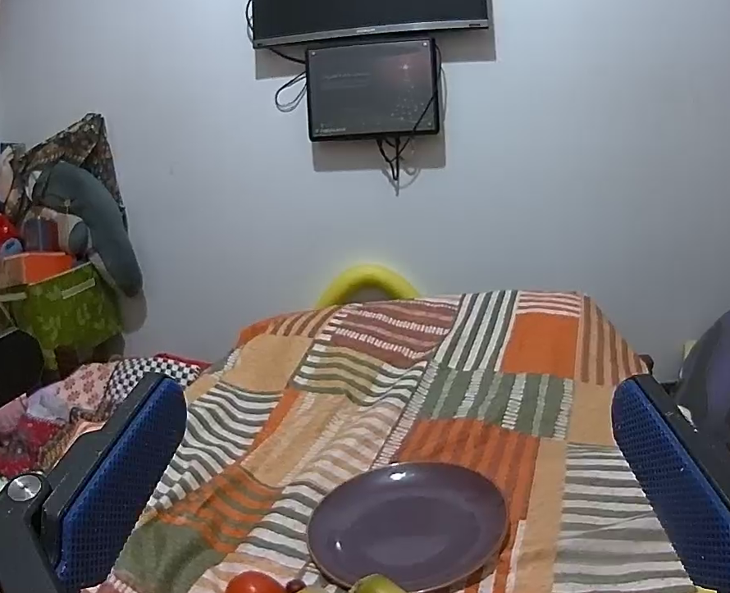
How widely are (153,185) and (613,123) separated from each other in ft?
5.039

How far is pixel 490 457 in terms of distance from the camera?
22.19 inches

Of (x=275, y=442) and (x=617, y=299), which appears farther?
(x=617, y=299)

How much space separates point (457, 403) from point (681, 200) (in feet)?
3.906

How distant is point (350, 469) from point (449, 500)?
0.414 ft

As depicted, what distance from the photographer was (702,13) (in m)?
1.159

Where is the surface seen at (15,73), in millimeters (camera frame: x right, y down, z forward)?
(-1519, -888, 1632)

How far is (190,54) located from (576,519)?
1.674m

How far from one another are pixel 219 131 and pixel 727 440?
187.8cm

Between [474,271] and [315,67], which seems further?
[474,271]

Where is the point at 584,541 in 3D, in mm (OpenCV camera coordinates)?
(192, 228, 392)

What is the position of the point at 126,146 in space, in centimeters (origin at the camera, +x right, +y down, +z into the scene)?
(-86.6, -51.5, 162.8)

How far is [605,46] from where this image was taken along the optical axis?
1.265 metres

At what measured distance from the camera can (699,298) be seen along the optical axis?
143.4cm

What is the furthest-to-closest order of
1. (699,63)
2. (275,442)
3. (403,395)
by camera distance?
(699,63), (403,395), (275,442)

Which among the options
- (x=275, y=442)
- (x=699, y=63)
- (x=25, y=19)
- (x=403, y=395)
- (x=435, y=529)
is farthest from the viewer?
(x=25, y=19)

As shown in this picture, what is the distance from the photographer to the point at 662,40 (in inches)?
48.01

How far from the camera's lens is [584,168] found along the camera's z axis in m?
1.389

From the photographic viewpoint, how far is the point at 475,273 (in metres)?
1.547

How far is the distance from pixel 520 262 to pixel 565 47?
67.7cm

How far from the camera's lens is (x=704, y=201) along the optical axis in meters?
1.341

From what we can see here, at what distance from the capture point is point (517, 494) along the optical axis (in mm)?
484
